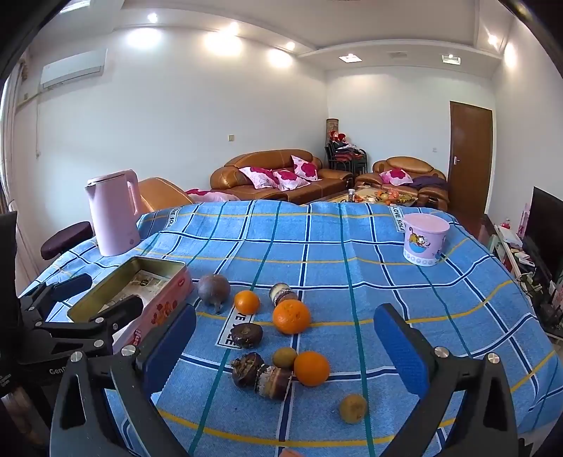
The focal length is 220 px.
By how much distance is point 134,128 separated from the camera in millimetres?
1675

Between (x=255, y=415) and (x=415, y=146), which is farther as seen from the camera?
(x=415, y=146)

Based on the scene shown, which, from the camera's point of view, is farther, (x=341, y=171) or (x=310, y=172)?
(x=341, y=171)

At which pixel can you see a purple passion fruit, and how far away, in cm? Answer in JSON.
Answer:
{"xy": [213, 287], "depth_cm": 28.8}

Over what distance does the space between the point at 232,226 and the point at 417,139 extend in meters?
4.121

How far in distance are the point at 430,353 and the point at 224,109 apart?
3107mm

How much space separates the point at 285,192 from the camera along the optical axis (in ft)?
8.001

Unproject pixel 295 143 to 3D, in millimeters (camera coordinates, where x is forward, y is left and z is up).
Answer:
(3569, -210, 1750)

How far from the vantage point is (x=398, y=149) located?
3.432 m

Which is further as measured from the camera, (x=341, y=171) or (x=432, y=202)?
(x=341, y=171)

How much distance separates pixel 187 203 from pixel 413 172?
347.0 centimetres

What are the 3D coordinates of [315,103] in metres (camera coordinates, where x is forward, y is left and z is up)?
(3.674, -0.633, 2.792)

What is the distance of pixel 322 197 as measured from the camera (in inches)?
110.86

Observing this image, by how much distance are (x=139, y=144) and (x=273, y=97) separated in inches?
87.10

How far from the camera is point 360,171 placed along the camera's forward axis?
3803 mm

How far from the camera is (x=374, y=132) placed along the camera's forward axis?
3602 millimetres

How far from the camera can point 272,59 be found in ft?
8.629

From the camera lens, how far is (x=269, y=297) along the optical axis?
11.85 inches
